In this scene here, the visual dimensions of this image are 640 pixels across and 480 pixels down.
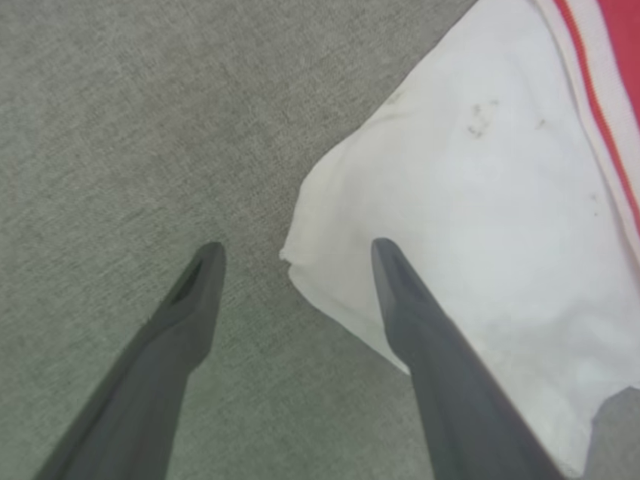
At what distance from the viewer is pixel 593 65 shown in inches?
4.75

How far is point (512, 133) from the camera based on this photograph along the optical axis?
0.397 ft

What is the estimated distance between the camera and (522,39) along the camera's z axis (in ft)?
0.397

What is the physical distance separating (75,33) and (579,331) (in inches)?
7.76

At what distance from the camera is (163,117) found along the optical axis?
11.6 centimetres

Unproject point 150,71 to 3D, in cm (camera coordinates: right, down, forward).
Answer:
(-5.5, -5.5, 11.6)

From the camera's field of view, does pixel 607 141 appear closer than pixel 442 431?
No

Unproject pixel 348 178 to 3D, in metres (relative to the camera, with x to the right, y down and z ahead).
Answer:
(0.009, -0.020, 0.118)

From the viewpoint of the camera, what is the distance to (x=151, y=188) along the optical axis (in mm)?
115

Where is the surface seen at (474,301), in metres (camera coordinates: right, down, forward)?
(0.052, 0.020, 0.124)

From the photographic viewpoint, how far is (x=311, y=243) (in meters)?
0.118

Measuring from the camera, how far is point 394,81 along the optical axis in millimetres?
120

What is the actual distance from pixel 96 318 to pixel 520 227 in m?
0.140

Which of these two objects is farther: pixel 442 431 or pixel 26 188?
pixel 26 188

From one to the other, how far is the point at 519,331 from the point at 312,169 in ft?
0.293

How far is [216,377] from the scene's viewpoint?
0.117m

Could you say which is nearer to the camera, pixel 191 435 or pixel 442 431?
pixel 442 431

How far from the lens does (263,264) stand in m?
0.117

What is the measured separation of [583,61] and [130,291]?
16.8 cm

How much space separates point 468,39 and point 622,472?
0.546 feet

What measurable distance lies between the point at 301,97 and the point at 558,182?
0.091m
